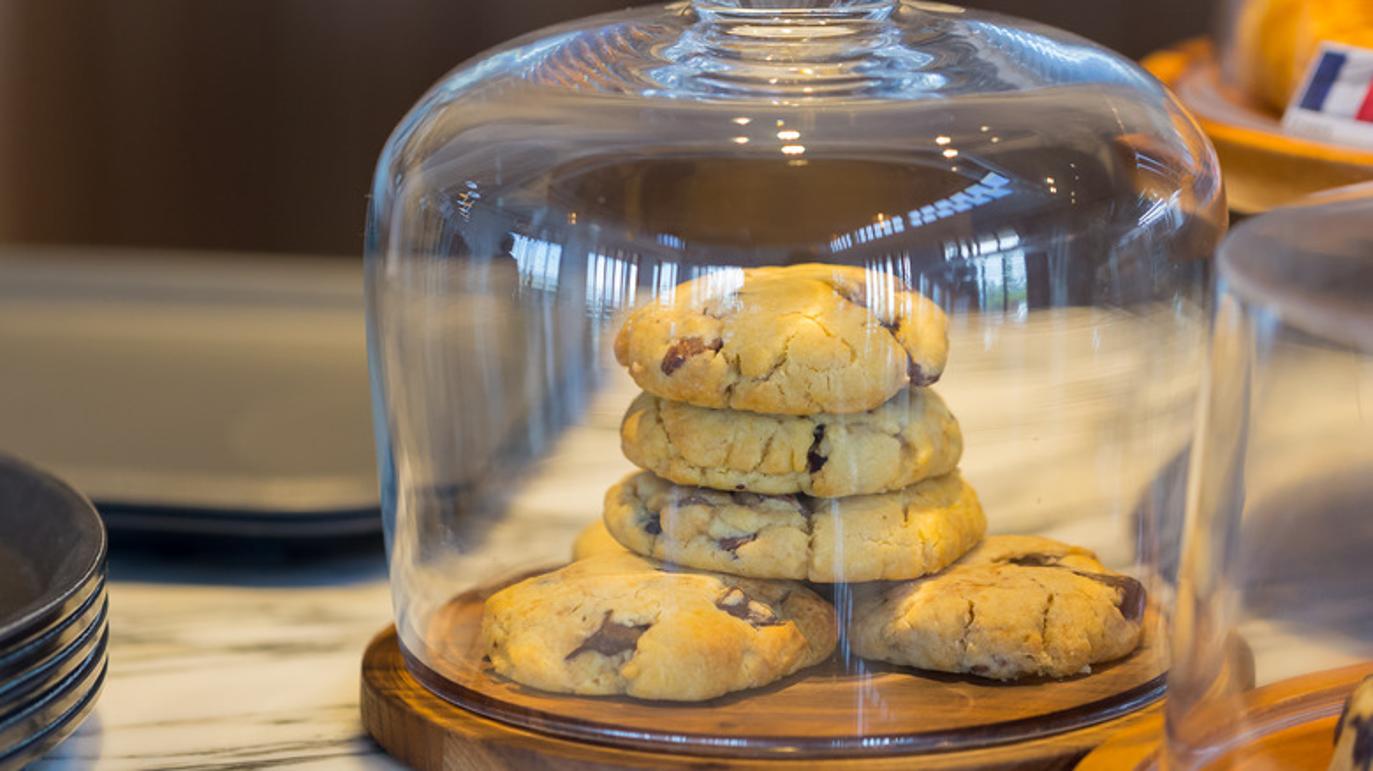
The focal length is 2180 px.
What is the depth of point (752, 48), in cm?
56.8
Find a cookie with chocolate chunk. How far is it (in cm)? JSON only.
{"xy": [800, 528], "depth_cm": 53.7}
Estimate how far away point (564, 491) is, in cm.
60.8
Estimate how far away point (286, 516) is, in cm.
67.7
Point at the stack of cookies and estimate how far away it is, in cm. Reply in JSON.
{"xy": [794, 507], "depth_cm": 53.9}
